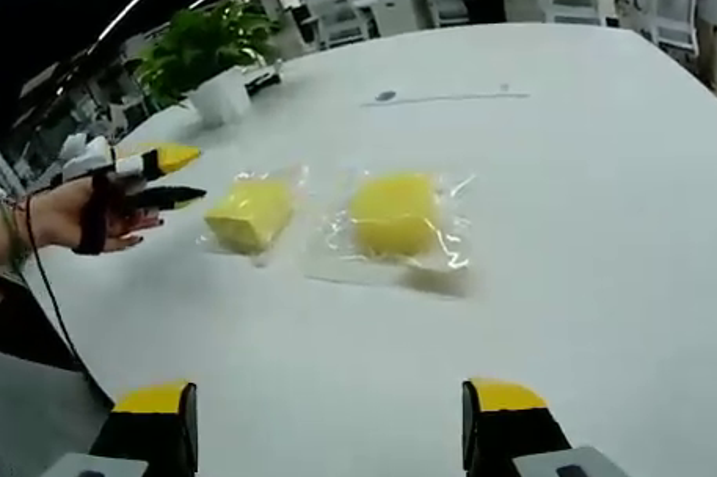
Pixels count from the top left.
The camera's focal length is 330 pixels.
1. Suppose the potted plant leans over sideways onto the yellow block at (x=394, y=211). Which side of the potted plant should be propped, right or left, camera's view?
right
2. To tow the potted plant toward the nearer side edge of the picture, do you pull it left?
yes
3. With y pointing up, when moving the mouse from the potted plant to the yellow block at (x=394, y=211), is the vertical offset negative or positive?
negative
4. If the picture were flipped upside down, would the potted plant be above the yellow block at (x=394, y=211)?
no
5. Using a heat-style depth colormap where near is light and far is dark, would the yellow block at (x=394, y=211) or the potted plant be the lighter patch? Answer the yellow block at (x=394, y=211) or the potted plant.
the yellow block
